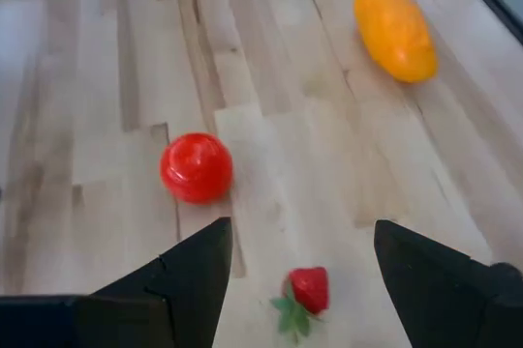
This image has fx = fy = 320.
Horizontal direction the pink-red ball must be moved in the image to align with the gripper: right.
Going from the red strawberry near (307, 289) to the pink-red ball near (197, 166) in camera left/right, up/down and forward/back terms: 8 centimetres left, 8 centimetres up and 3 centimetres forward.
